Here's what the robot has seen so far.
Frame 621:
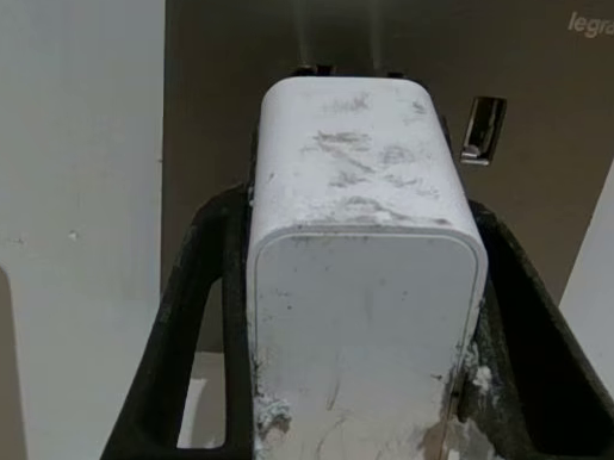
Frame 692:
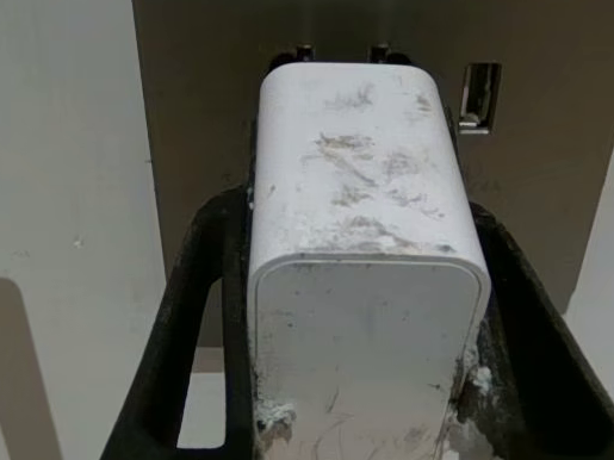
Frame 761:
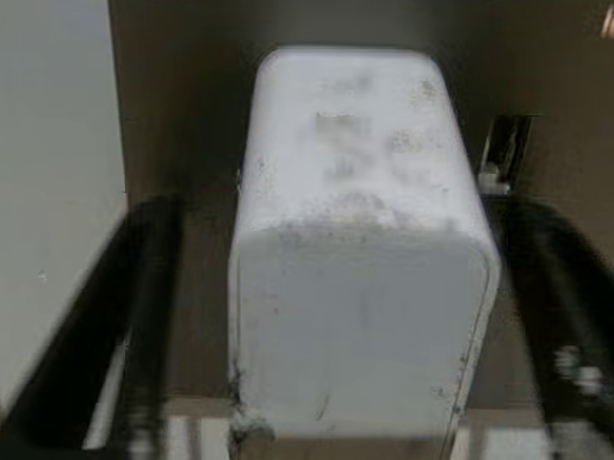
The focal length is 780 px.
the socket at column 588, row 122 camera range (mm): 123
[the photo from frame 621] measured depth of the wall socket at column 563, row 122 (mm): 150
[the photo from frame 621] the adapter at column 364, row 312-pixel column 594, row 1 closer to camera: adapter at column 364, row 312
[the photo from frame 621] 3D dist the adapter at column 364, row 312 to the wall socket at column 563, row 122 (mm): 71
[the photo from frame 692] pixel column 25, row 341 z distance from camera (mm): 183
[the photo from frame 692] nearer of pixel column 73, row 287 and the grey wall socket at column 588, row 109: grey wall socket at column 588, row 109
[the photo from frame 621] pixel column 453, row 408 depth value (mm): 110
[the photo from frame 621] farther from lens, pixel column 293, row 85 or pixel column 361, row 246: pixel column 293, row 85
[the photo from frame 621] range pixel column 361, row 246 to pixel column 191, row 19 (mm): 63
